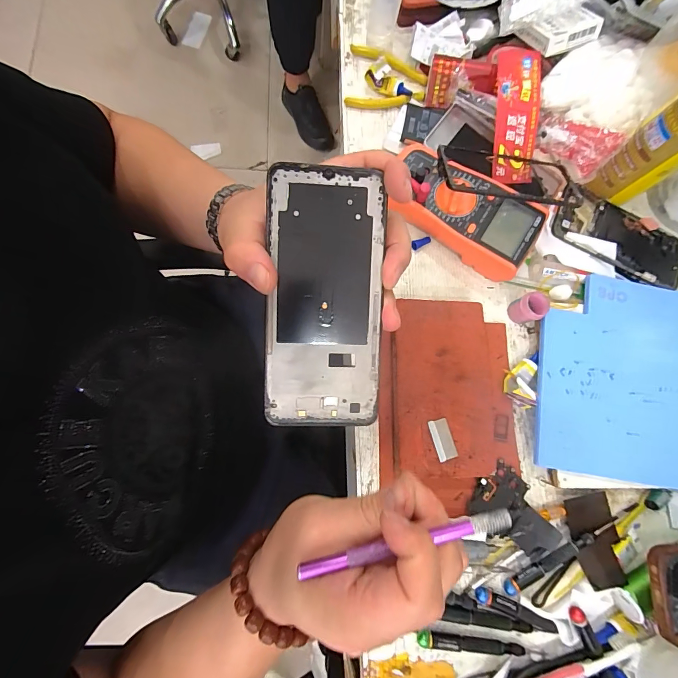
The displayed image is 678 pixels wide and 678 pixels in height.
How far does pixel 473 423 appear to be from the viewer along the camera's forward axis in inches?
14.16

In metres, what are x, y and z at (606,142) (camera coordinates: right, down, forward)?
(0.302, -0.221, 0.407)

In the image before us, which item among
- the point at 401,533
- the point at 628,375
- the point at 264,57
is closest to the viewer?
the point at 401,533

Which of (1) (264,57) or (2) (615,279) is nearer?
(2) (615,279)

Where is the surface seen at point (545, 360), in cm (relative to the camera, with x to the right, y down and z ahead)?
(22.6, 2.3, 39.4)

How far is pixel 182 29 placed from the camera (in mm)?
1383

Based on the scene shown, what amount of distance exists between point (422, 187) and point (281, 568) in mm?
360

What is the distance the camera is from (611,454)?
0.379 metres

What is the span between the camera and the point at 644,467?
378 millimetres

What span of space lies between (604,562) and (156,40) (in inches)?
76.29

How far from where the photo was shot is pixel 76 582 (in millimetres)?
319

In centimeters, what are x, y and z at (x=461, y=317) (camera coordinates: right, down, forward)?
(13.1, -2.3, 38.5)

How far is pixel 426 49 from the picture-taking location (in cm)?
45.7

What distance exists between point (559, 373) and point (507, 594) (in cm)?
22.8

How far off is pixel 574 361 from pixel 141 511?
17.09 inches

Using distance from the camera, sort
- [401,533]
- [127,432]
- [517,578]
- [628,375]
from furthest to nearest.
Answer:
[628,375]
[517,578]
[127,432]
[401,533]

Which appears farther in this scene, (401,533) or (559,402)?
(559,402)

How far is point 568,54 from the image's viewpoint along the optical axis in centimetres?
44.9

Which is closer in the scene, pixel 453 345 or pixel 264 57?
pixel 453 345

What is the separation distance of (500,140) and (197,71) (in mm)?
1446

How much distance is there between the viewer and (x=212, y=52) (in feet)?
4.565

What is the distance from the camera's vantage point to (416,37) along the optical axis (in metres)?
0.461

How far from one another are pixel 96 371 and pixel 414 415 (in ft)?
0.894
